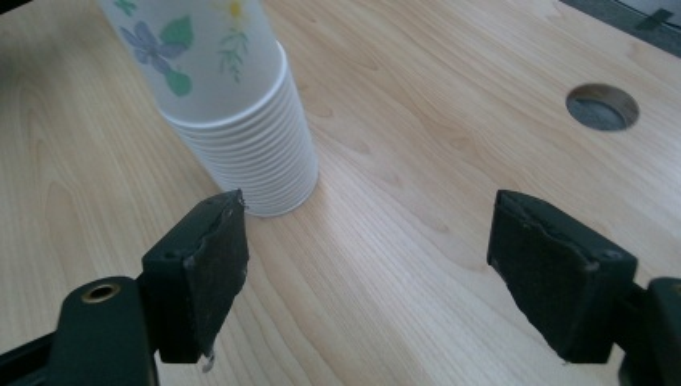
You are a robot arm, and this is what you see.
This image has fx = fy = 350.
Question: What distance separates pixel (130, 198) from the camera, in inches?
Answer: 10.9in

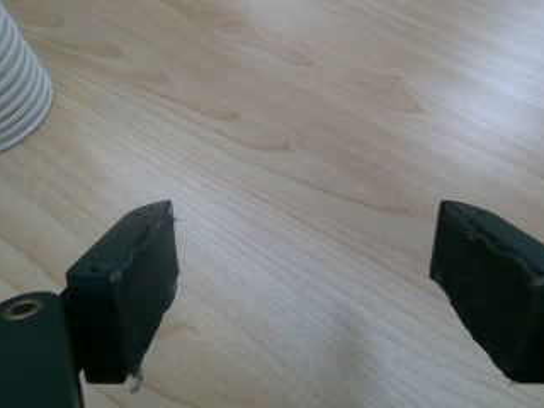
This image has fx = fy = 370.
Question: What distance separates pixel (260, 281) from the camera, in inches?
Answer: 6.0in

